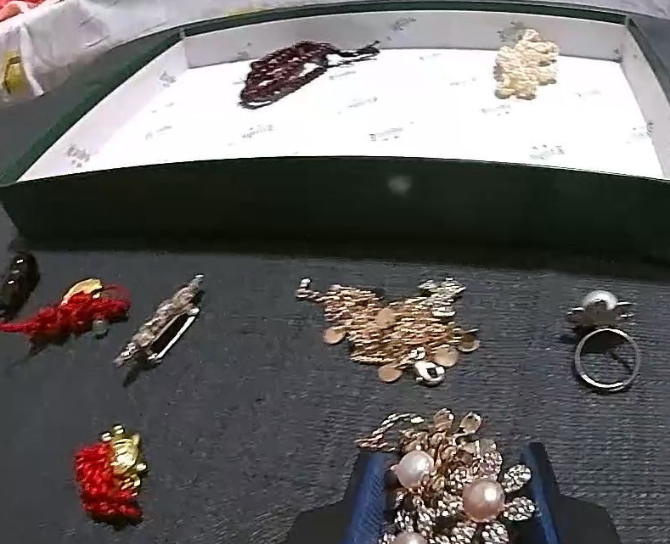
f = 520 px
Input: which is nearer, the spot at pixel 241,494 or the spot at pixel 104,300
Output: the spot at pixel 241,494
Input: What distance separates the spot at pixel 257,0 from the camera?
Output: about 22.9 inches
Input: For this photo, is the spot at pixel 659,196 or the spot at pixel 577,453 closer to the camera?
Output: the spot at pixel 577,453
Input: How far is the spot at pixel 257,0 located from the spot at pixel 577,453?
Output: about 24.6 inches
